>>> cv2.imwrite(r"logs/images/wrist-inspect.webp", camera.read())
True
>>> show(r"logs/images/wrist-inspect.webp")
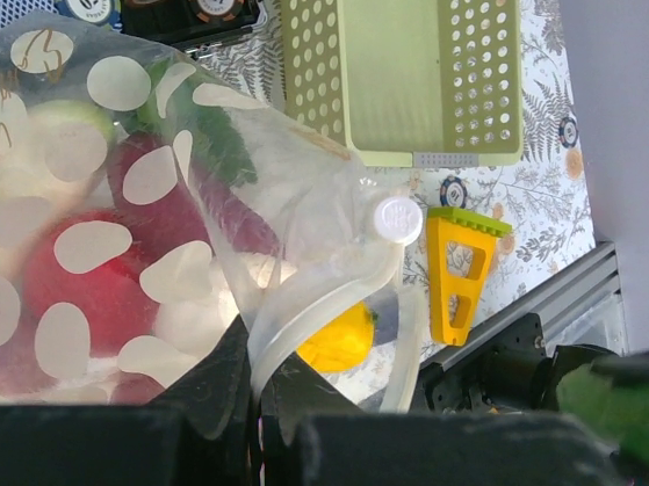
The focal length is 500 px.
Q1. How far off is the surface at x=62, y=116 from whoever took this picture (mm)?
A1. Its depth is about 214 millimetres.

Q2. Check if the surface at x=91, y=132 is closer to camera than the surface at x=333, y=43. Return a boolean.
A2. True

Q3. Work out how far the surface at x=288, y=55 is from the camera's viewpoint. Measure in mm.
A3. Around 406 millimetres.

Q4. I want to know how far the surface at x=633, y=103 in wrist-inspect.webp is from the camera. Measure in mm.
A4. Its depth is about 677 millimetres.

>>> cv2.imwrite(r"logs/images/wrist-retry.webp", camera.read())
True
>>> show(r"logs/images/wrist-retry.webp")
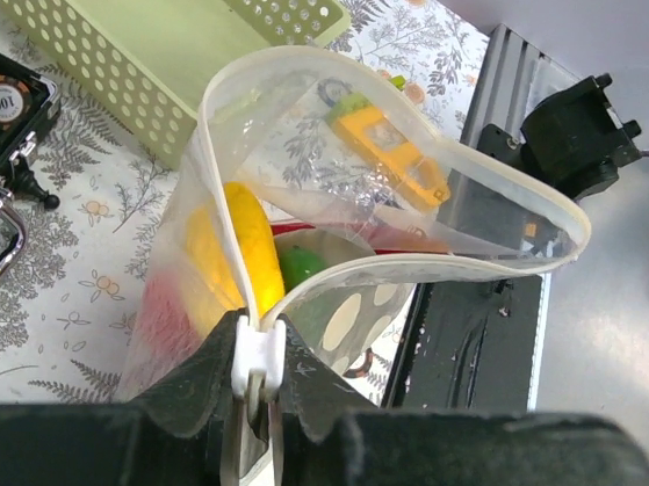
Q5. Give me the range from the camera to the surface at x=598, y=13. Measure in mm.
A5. Estimated at 699 millimetres.

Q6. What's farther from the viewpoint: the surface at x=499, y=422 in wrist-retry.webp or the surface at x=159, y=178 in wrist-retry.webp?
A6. The more distant is the surface at x=159, y=178 in wrist-retry.webp.

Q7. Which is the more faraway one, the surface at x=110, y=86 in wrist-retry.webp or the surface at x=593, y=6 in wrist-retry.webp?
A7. The surface at x=593, y=6 in wrist-retry.webp is further away.

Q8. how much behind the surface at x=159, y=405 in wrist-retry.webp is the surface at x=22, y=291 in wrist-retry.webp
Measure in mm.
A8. Roughly 234 millimetres.

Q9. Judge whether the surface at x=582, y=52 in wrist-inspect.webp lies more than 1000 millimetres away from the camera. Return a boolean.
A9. False

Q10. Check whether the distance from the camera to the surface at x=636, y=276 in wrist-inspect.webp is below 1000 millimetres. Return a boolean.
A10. True

